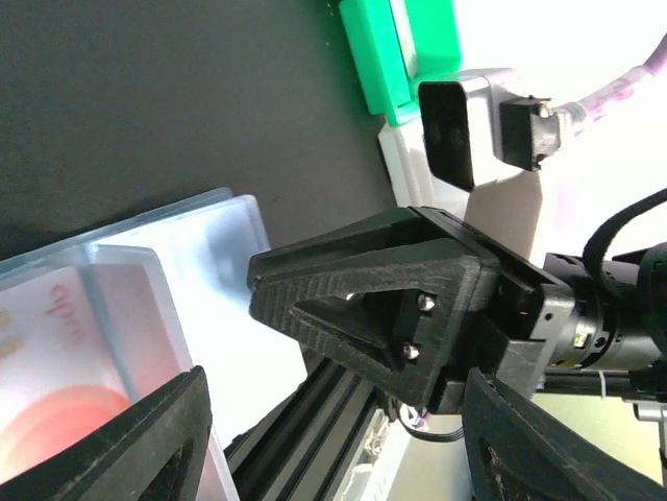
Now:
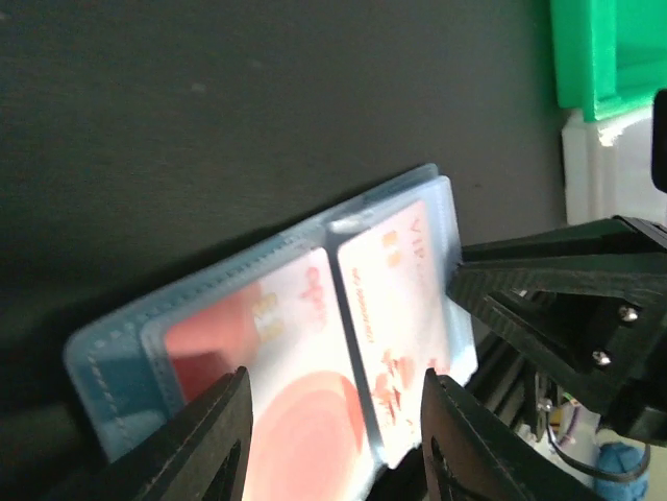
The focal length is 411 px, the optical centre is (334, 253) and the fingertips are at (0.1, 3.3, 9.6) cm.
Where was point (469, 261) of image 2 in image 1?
[266, 273]
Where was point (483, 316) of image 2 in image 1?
[291, 332]
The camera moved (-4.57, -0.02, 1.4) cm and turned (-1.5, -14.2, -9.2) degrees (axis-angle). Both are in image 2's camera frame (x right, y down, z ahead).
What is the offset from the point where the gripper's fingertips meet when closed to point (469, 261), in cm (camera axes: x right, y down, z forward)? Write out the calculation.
Match in image 1: (266, 273)
Lens distortion: small
Corrected for the turn = (266, 273) rotated by (1.5, 14.2, 9.2) degrees = (367, 259)
Shift in x = 367 - 469 = -102 px
Pixels from centre = 367 - 334 = 33 px
Depth = (focal length * move right - pixels from centre * move ahead) / shift = (411 * (-4.57) - 33 * 1.4) / (-102) = (-1878.27 - 46.2) / (-102) = -1924.47 / (-102) = 18.9 cm
Right of the camera = (x - centre x) * depth / focal length = (469 - 334) * 18.9 / 411 = 6.2 cm
Down from the camera = (y - centre y) * depth / focal length = (261 - 253) * 18.9 / 411 = 0.4 cm
Offset = (right, down, depth) - fingertips = (6.2, 0.4, 18.9) - (0.1, 3.3, 9.6) = (6.1, -2.9, 9.3) cm
Between the fingers? no
